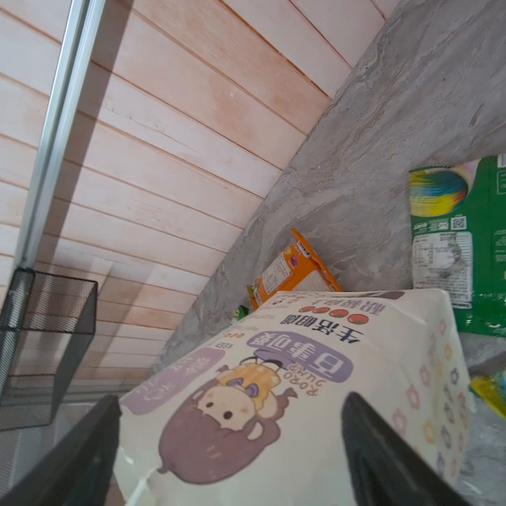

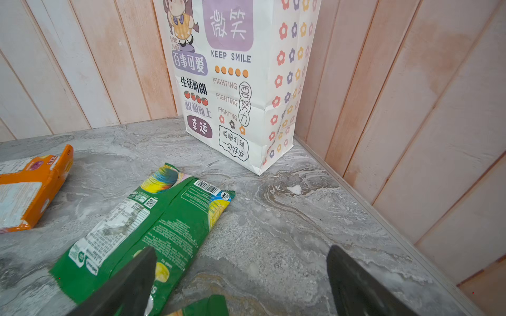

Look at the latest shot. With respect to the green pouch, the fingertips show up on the right side of the frame.
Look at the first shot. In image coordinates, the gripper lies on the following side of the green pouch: left.
